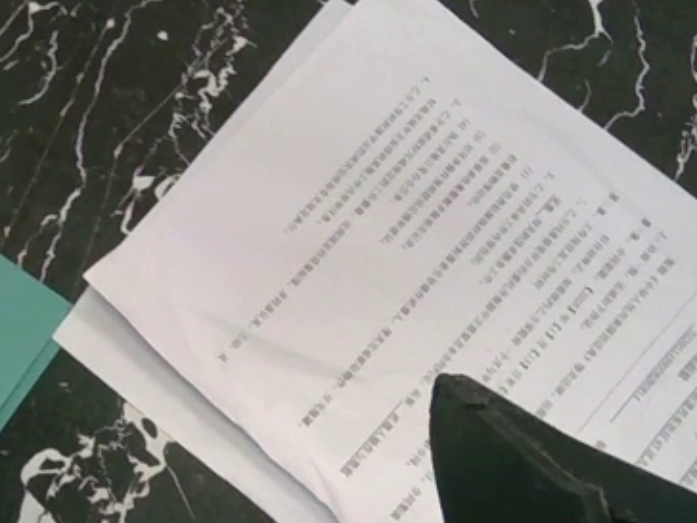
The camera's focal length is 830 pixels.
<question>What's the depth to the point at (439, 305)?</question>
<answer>0.369 metres.</answer>
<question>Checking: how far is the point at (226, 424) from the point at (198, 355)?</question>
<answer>The distance is about 0.032 metres.</answer>
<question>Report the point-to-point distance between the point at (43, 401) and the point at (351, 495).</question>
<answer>Best guess: 0.139 metres.</answer>
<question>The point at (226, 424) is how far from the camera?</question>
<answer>That's 0.350 metres.</answer>
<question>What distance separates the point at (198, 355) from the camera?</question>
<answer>The depth is 0.356 metres.</answer>
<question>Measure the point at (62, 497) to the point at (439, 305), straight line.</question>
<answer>Estimated: 0.182 metres.</answer>
